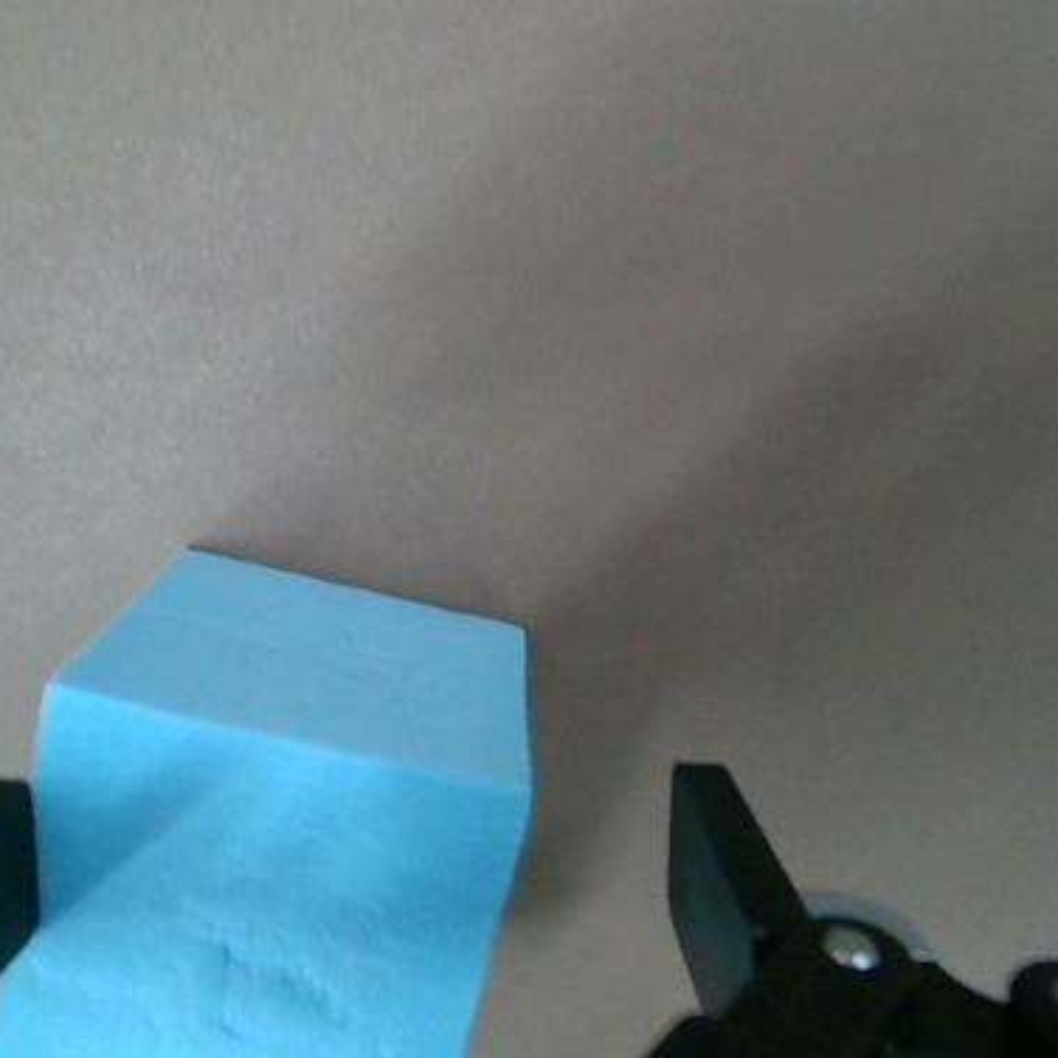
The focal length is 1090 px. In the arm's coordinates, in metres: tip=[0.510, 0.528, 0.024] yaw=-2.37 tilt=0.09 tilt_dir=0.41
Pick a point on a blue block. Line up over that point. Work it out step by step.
Blue block: pixel (285, 769)
Going straight down, the gripper lands at: (360, 783)
Gap right in the picture: about -0.005 m
Gap up in the picture: about 0.015 m
Picture right, in the arm's axes = (cos(yaw), sin(yaw)) = (cos(-2.37), sin(-2.37)) = (-0.717, -0.697)
Picture up, in the arm's axes = (-sin(yaw), cos(yaw)) = (0.697, -0.717)
Move = gap right * picture right + gap up * picture up = -0.005 * (-0.717, -0.697) + 0.015 * (0.697, -0.717) = (0.014, -0.007) m
New position = tip + move = (0.510, 0.528) + (0.014, -0.007) = (0.524, 0.521) m
Length of the move = sqrt(0.014^2 + (-0.007)^2) = 0.016 m
Already lined up (within 0.02 m)? 0.016 < 0.02, so yes
